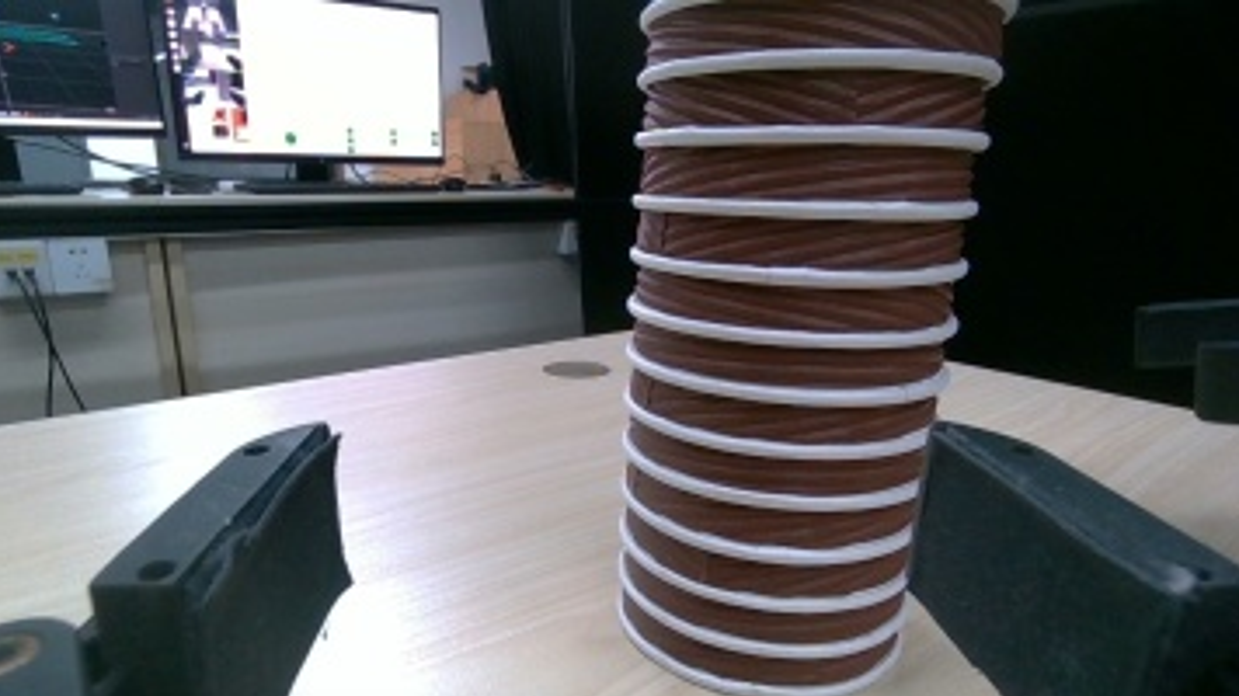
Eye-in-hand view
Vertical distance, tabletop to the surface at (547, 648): 0.0 inches
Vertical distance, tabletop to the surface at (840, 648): 0.7 inches
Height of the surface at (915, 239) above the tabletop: 4.8 inches
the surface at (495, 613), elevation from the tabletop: 0.0 inches
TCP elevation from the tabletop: 3.7 inches
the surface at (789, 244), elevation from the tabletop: 4.8 inches
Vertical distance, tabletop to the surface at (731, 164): 5.5 inches
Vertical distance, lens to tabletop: 5.4 inches
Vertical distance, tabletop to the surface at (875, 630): 0.8 inches
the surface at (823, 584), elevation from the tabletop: 1.4 inches
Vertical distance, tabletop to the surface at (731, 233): 4.9 inches
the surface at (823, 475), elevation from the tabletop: 2.6 inches
